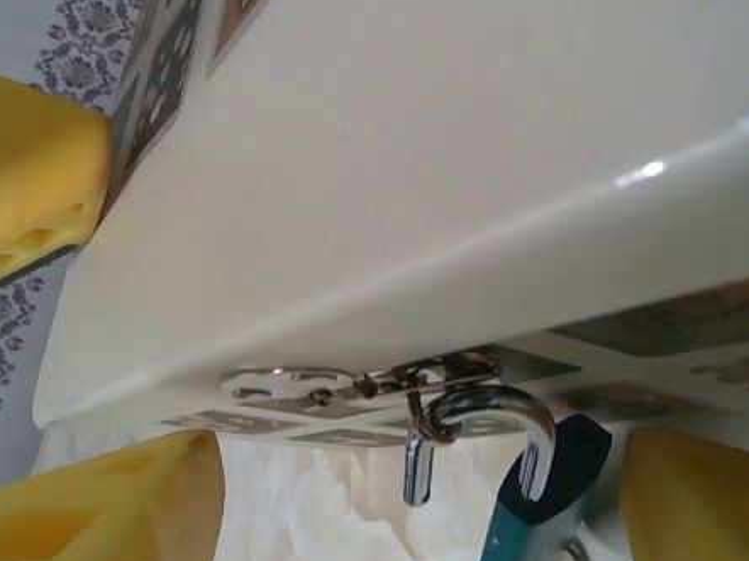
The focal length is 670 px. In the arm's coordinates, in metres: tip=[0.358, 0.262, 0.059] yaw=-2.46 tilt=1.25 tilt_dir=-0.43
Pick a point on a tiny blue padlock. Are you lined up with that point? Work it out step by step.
Tiny blue padlock: at (529, 534)
Spot straight below the gripper: (533, 479)
Error right in the image ~ -0.003 m
Error up in the image ~ -0.008 m
Image right, in the arm's axes = (cos(yaw), sin(yaw)) = (cos(-2.46), sin(-2.46)) = (-0.777, -0.630)
Image up, in the arm's axes = (-sin(yaw), cos(yaw)) = (0.630, -0.777)
Move = error right * image right + error up * image up = -0.003 * (-0.777, -0.630) + (-0.008) * (0.630, -0.777) = (-0.003, 0.008) m
Goal = tip + move = (0.358, 0.262) + (-0.003, 0.008) = (0.355, 0.270) m
Distance to move = sqrt((-0.003)**2 + 0.008**2) = 0.009 m
Lined up (within 0.02 m)? 0.009 < 0.02, so yes
